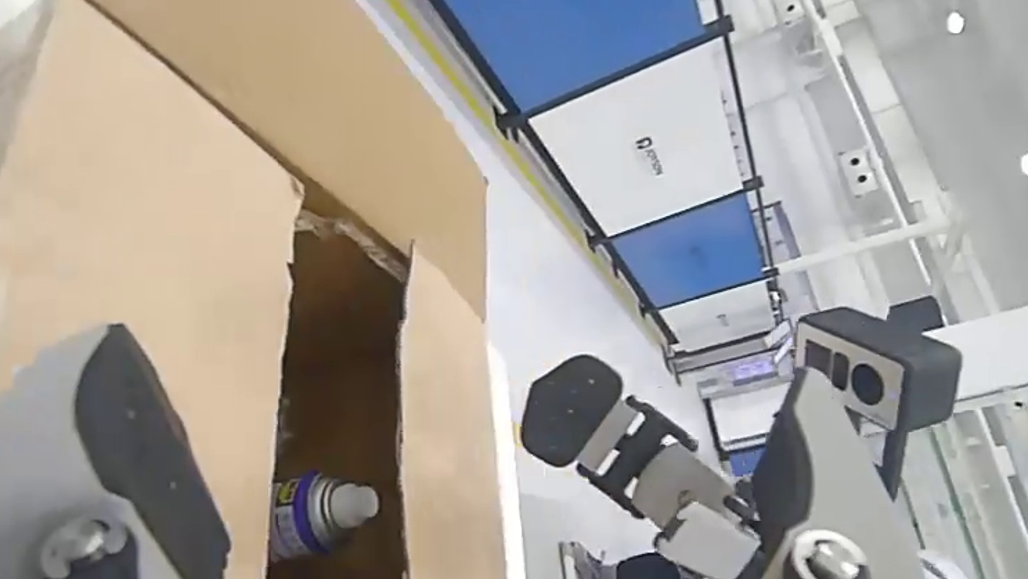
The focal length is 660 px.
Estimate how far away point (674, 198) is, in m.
4.00
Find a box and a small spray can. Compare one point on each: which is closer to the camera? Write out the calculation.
Box: at (125, 263), depth: about 20.7 cm
Small spray can: at (318, 514), depth: about 32.5 cm
Comparison: 20.7 < 32.5
Closer: box
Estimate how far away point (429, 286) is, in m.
0.39
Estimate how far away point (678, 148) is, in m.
3.59
